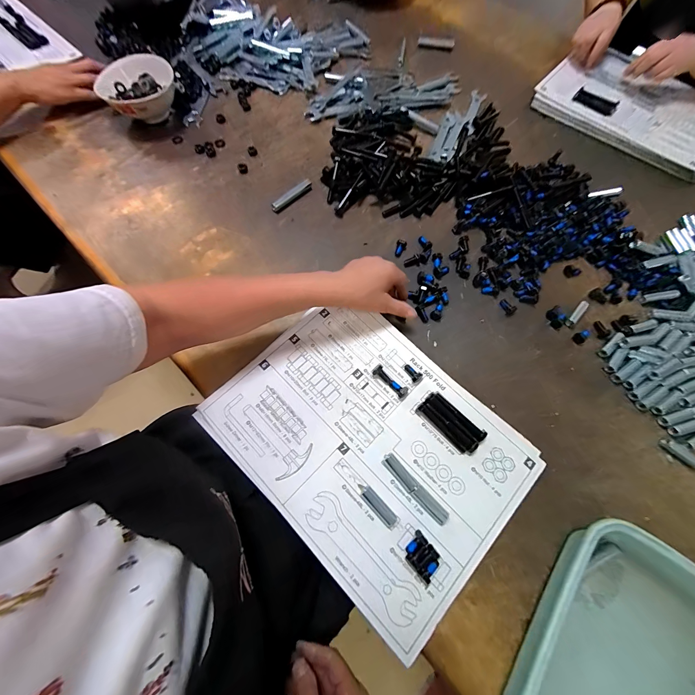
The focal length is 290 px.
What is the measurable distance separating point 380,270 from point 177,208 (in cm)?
39.7

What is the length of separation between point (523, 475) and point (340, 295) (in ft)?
1.072

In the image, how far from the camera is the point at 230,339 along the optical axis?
1.428 ft

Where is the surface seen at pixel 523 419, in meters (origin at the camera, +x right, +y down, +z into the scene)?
(0.252, 0.103, 0.421)

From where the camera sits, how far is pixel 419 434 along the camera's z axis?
1.272 feet

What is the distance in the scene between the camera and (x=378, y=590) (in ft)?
1.072

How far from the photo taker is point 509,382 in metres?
0.444

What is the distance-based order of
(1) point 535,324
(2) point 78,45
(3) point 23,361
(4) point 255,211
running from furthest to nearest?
(2) point 78,45
(4) point 255,211
(1) point 535,324
(3) point 23,361

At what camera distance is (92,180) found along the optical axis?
547 millimetres

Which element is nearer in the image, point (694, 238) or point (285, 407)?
point (285, 407)

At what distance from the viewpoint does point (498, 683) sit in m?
0.316

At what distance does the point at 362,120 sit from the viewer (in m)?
0.612

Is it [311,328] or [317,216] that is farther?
[317,216]

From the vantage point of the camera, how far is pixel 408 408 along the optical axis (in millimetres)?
399

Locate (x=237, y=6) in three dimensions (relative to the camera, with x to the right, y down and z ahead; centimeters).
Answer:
(-26.5, -82.3, 70.8)

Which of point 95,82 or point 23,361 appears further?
point 95,82

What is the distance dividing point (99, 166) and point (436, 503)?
2.654 ft

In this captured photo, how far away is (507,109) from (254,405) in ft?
2.766

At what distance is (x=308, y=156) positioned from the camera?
1.928ft

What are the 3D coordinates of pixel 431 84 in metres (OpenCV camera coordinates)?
(0.196, -0.616, 0.687)

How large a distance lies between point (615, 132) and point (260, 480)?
989 millimetres

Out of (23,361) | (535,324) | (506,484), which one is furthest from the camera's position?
(535,324)

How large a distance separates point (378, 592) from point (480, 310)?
41.3 centimetres
